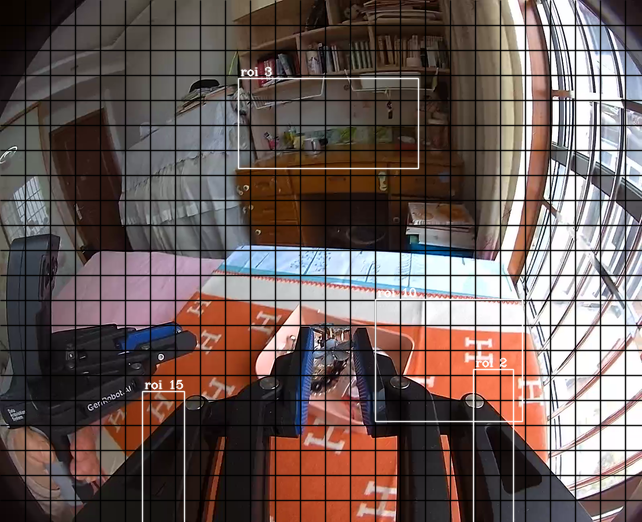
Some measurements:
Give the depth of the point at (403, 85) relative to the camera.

912 millimetres

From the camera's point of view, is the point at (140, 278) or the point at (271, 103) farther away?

The point at (271, 103)

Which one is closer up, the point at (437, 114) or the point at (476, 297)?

The point at (476, 297)

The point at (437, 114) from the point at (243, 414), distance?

1562 millimetres

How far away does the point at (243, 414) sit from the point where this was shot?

62 millimetres

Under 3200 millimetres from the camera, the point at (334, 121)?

Yes

